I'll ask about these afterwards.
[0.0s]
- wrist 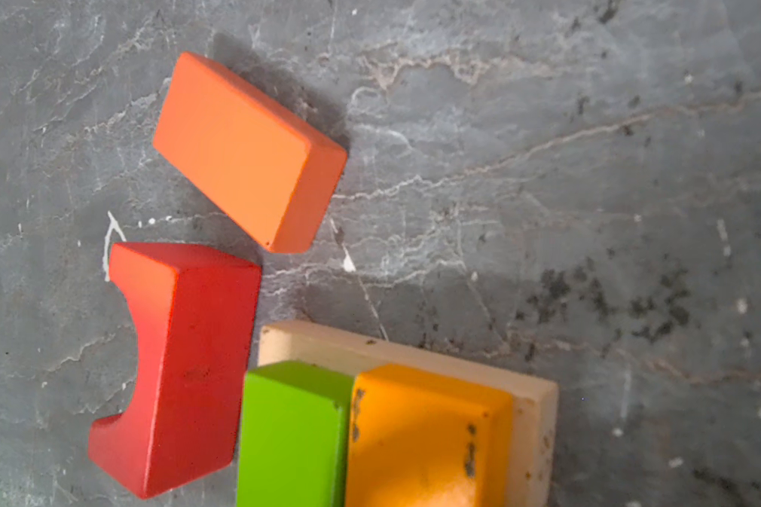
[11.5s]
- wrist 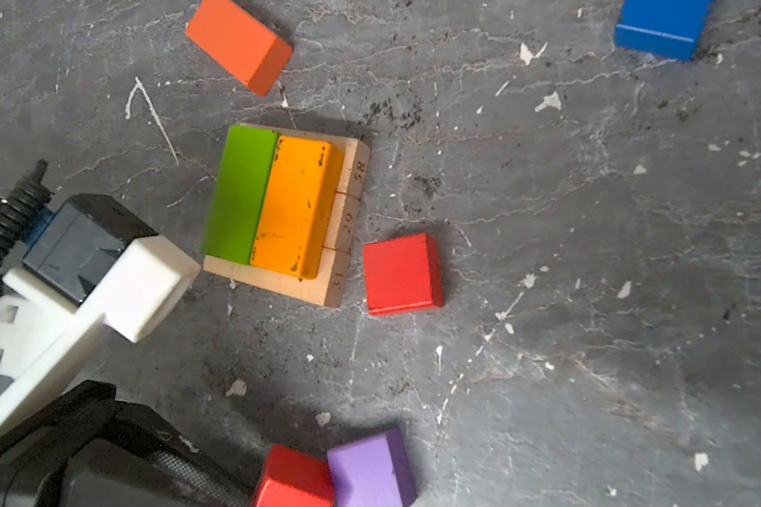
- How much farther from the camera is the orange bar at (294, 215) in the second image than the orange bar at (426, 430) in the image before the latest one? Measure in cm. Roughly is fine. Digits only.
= 13
